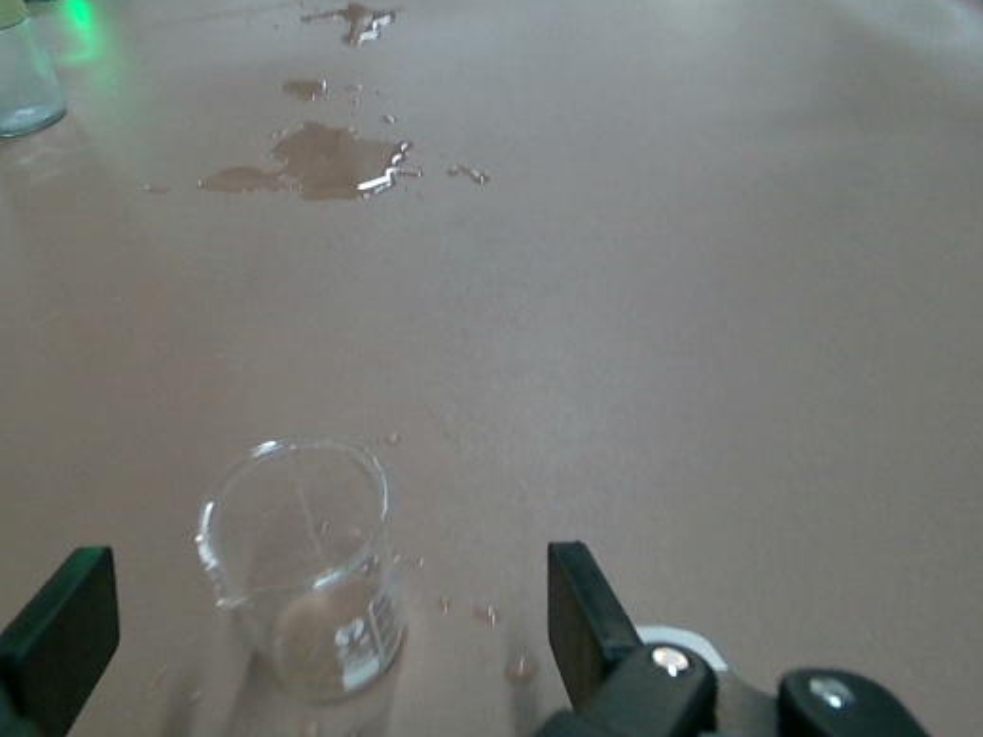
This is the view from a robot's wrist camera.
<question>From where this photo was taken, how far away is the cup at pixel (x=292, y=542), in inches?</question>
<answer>about 10.0 in</answer>
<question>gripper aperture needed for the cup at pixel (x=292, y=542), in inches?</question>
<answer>about 2.3 in</answer>
